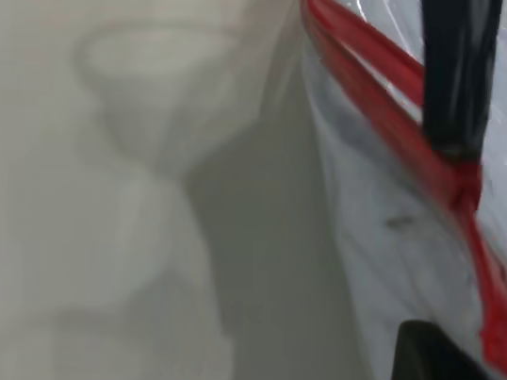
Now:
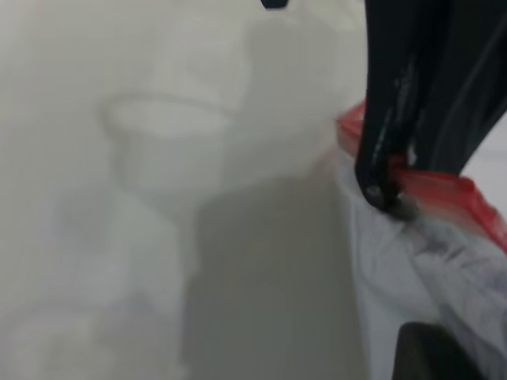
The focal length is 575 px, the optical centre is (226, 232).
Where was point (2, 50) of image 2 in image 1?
out of view
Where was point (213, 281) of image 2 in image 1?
[205, 219]
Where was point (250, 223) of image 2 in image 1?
[244, 138]
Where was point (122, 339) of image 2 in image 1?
[96, 310]
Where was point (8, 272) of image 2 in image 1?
out of view
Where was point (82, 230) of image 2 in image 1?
[29, 175]
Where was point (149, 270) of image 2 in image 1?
[121, 216]
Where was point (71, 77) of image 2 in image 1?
out of view
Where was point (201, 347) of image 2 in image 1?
[197, 306]
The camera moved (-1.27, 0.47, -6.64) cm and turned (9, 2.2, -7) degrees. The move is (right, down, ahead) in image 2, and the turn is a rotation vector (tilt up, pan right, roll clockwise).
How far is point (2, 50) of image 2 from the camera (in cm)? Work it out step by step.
In image 1: out of view, so can't triangulate
Depth by eye: about 35.0 cm
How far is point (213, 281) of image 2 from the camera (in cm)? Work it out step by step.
In image 1: (205, 219)
Lens distortion: small
Corrected for the turn = (205, 219) rotated by (-9, -2.2, 7) degrees = (179, 306)
Disparity in x = 179 - 213 = -34 px
Pixels from centre = 179 - 226 = -47 px
Depth = (focal length * move right - pixels from centre * move ahead) / disparity = (575 * (-1.27) - (-47) * (-6.64)) / (-34) = (-730.25 - 312.08) / (-34) = -1042.33 / (-34) = 30.7 cm
